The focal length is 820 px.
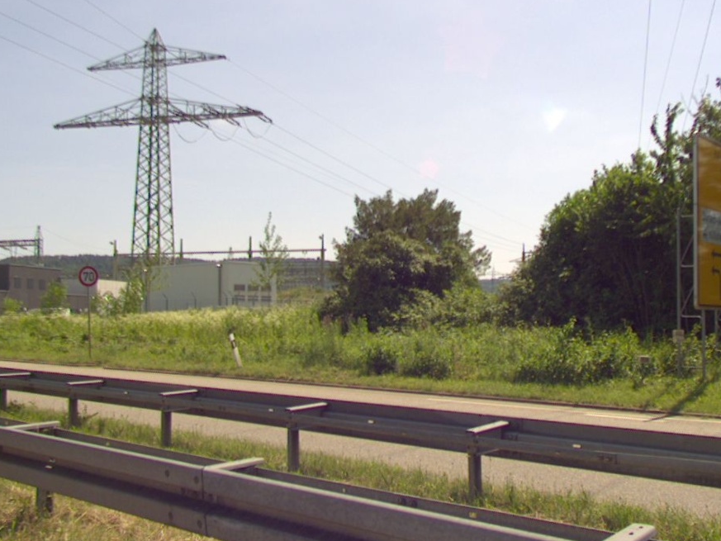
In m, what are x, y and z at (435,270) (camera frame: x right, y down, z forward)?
(2.89, 0.01, 31.61)

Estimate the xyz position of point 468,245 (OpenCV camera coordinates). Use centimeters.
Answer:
(467, -104, 3557)

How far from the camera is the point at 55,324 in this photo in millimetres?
41148

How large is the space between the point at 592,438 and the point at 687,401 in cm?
505

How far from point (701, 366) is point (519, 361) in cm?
407

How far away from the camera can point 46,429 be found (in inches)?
386

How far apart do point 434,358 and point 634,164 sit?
888cm

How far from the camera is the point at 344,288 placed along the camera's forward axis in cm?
3106

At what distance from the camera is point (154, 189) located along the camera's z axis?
67482 millimetres

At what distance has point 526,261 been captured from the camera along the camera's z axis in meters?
28.9

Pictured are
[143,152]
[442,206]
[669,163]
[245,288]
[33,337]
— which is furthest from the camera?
[143,152]

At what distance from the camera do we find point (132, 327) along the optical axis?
120ft

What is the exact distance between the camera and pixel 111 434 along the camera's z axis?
9.71 metres

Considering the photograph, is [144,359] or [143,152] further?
[143,152]

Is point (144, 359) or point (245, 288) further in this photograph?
point (245, 288)

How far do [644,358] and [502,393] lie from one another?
161 inches

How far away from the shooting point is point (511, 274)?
29.1 meters

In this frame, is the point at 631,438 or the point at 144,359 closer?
the point at 631,438

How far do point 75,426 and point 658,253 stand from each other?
20.7 m

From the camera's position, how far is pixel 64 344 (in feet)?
117

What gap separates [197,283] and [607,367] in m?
31.2

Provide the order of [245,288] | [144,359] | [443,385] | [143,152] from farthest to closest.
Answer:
[143,152] → [245,288] → [144,359] → [443,385]

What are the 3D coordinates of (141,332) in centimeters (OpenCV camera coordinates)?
(-926, 256, 3504)
